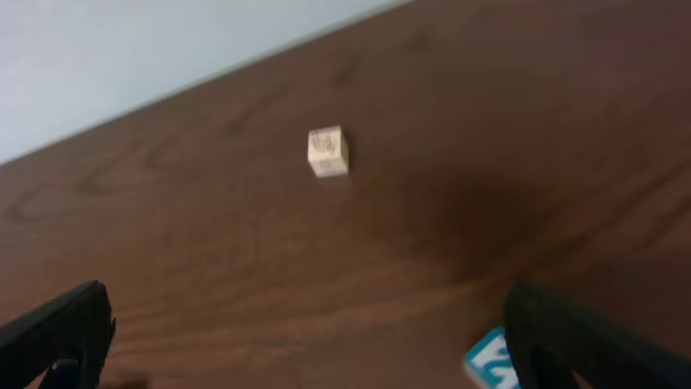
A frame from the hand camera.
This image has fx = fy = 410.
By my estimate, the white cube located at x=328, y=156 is 0.35 metres from the camera.
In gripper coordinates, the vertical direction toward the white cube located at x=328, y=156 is down.
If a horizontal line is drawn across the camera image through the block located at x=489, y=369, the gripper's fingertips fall above it.
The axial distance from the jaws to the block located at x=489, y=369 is 0.09 metres.
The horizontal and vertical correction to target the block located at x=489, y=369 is 0.10 metres to the right and 0.13 metres down.
